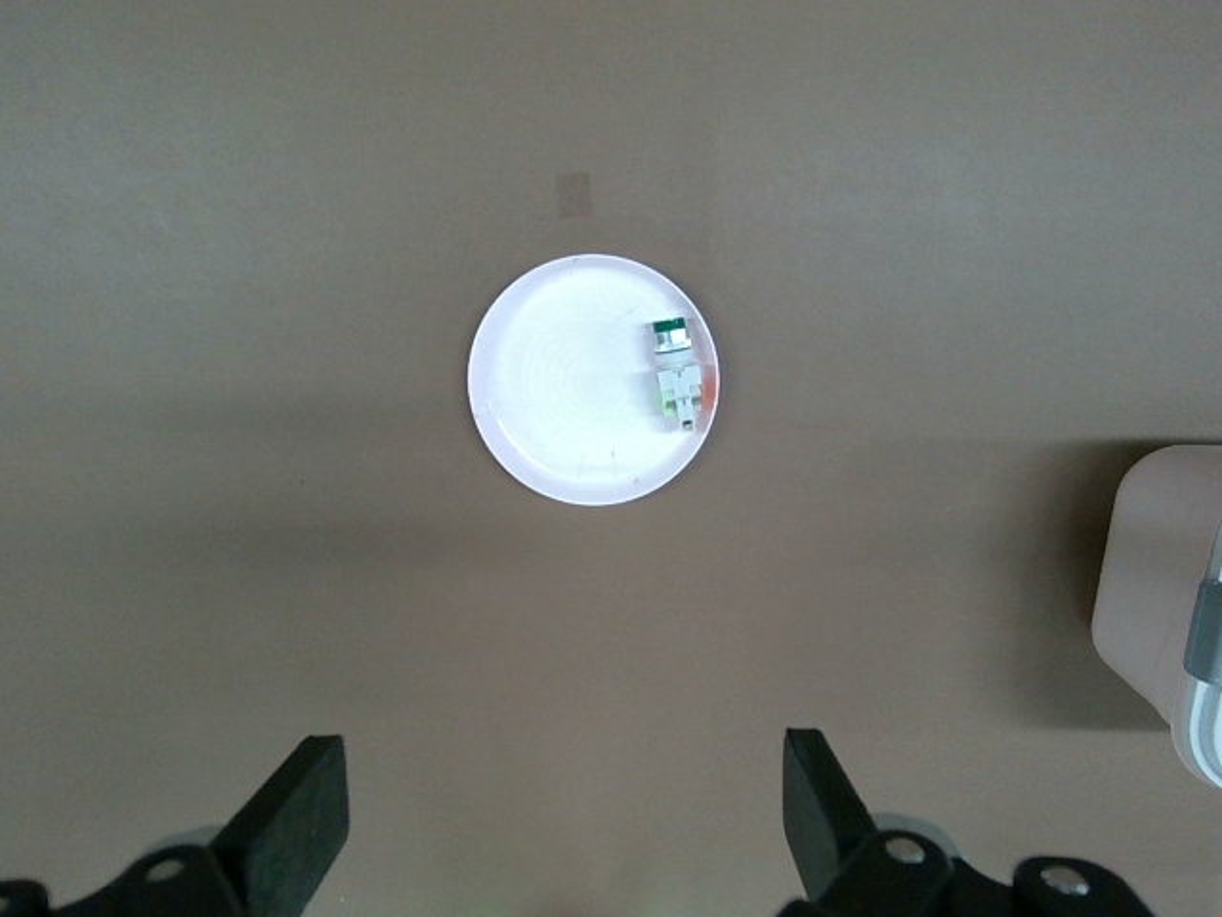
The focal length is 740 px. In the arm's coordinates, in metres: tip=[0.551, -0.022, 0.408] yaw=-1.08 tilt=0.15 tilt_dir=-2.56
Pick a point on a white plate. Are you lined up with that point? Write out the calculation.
White plate: pixel (562, 383)
Going straight down, the gripper lands at: (594, 418)
Gap right in the image ≈ -0.023 m
Gap up in the image ≈ 0.028 m
Image right, in the arm's axes = (cos(yaw), sin(yaw)) = (cos(-1.08), sin(-1.08)) = (0.471, -0.882)
Image up, in the arm's axes = (-sin(yaw), cos(yaw)) = (0.882, 0.471)
Move = gap right × image right + gap up × image up = -0.023 × (0.471, -0.882) + 0.028 × (0.882, 0.471) = (0.014, 0.033) m
Target = tip + move = (0.551, -0.022) + (0.014, 0.033) = (0.565, 0.011) m
Distance to move = √(0.014² + 0.033²) = 0.036 m
Lined up (within 0.02 m)? 0.036 ≥ 0.02, so no
